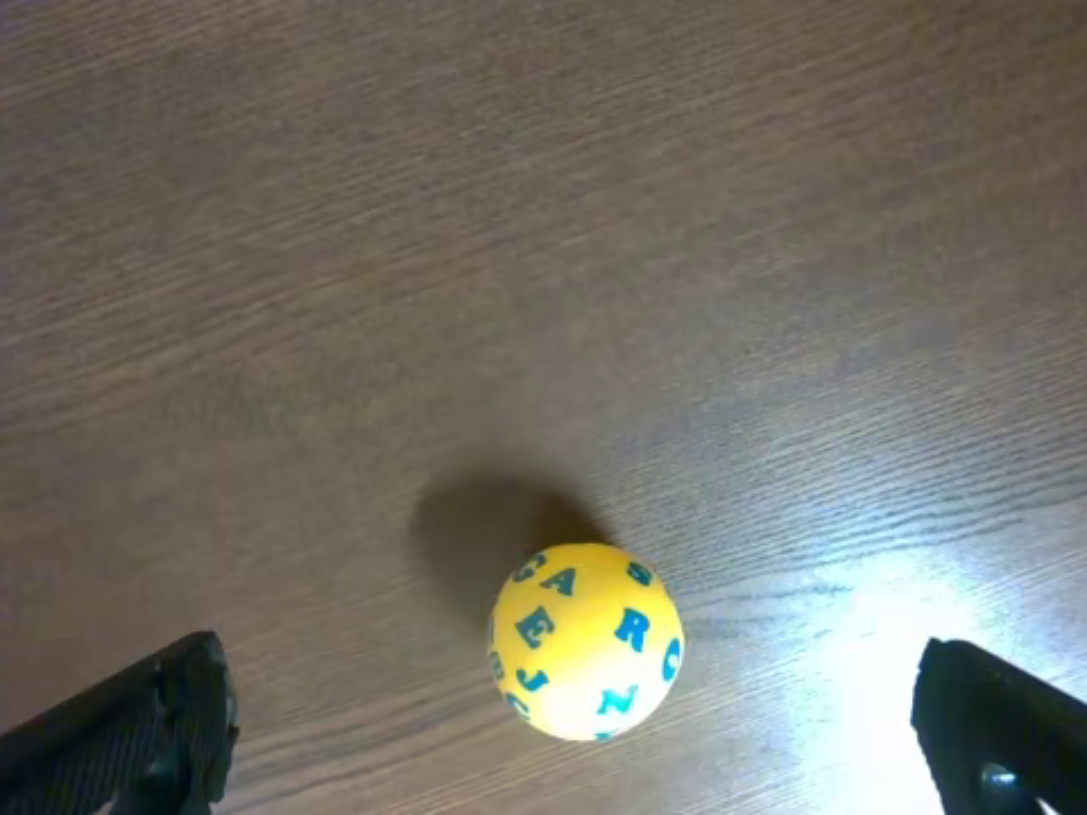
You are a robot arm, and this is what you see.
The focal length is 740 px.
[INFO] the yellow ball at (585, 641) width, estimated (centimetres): 6.3
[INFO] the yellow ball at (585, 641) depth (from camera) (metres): 0.227
